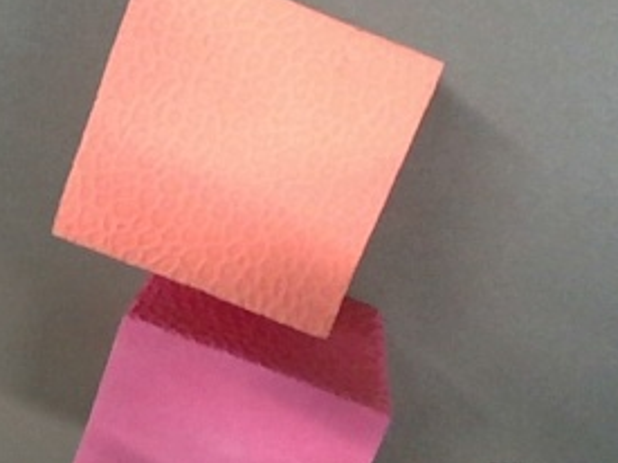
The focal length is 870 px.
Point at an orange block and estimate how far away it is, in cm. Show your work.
Position in the image: (250, 126)
Opposite edges: (99, 88), (386, 199)
Apparent size = √((386 - 99)² + (199 - 88)²) = 308 px
True size ≈ 5.9 cm
Depth = focal length × true size / apparent size = 870 × 5.9 / 308 = 16.7 cm
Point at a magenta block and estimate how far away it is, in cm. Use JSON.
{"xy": [237, 428], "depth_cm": 18.3}
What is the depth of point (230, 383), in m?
0.181
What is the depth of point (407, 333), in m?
0.238
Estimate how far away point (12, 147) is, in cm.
23.3
